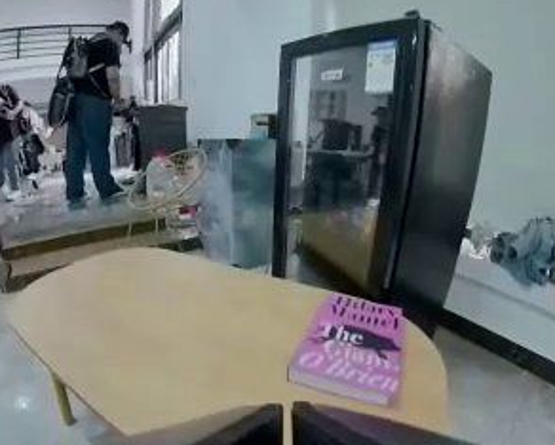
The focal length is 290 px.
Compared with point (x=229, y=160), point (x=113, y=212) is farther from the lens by 664 millimeters.
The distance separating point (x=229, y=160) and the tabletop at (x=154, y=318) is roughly 1195 millimeters.
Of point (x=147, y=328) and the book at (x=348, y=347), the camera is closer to the book at (x=348, y=347).
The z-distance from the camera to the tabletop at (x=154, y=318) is 543 millimeters.
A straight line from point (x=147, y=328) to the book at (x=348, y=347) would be 383 millimeters long.
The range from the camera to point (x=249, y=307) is 599 millimeters.
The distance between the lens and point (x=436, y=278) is 771 millimeters.
